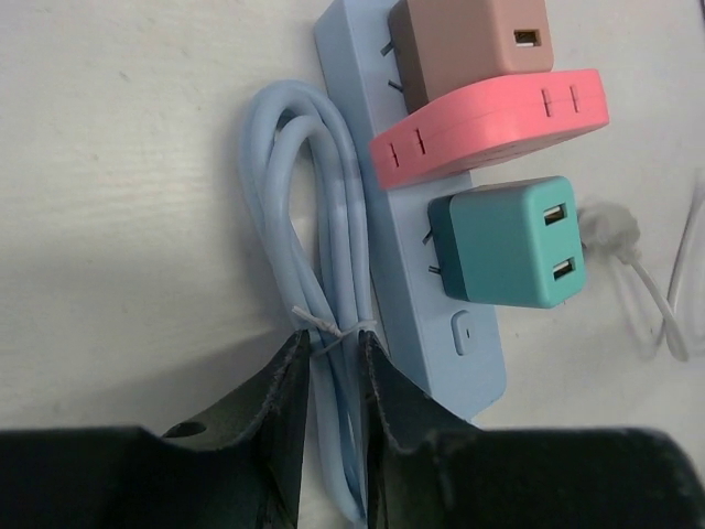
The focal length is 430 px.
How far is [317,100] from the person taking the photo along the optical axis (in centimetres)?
15.1

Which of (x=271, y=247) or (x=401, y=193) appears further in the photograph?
(x=401, y=193)

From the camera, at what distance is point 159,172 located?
138mm

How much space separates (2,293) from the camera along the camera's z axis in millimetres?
119

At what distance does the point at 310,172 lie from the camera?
164mm

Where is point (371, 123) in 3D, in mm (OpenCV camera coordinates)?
(4, -51, 151)

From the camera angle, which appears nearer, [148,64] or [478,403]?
[148,64]

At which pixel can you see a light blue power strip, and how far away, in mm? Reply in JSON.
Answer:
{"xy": [410, 289], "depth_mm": 161}

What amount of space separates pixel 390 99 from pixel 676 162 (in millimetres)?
294

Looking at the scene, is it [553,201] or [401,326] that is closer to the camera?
[553,201]

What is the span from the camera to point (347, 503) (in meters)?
0.159

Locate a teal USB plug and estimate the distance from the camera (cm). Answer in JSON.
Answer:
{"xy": [507, 243], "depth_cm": 13.7}

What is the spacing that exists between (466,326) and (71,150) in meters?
0.150

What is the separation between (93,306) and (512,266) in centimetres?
13.2

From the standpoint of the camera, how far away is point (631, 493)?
31 mm

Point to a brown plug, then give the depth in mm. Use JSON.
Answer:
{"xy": [467, 44], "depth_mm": 126}

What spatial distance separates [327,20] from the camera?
0.504ft

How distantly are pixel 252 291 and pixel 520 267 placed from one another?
93 mm

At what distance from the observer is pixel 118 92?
13.1cm

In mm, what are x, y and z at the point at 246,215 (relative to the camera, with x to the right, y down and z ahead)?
(-41, -19, 154)

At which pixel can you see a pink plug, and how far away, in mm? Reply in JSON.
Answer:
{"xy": [490, 121], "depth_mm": 107}
